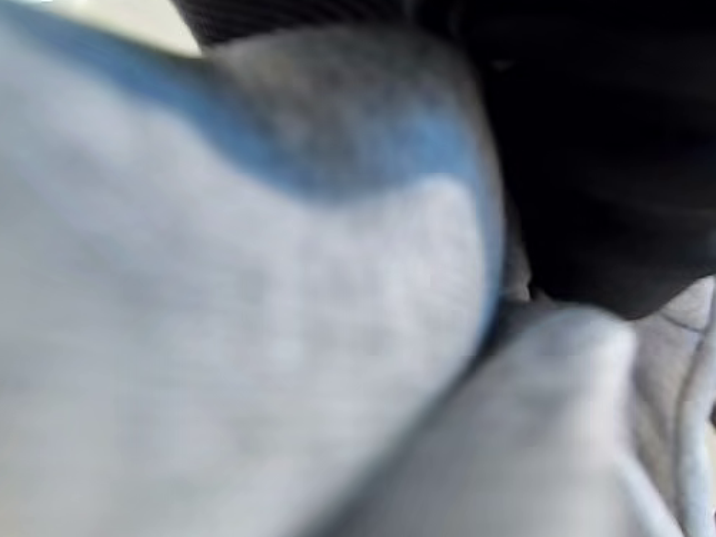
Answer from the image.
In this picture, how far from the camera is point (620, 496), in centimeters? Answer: approx. 6.6 cm
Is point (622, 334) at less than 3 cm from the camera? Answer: no
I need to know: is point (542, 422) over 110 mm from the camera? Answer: no
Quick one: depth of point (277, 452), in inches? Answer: approx. 2.2 in
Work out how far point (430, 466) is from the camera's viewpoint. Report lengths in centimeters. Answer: approx. 6.2 cm
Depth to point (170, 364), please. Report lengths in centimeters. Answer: approx. 5.3 cm
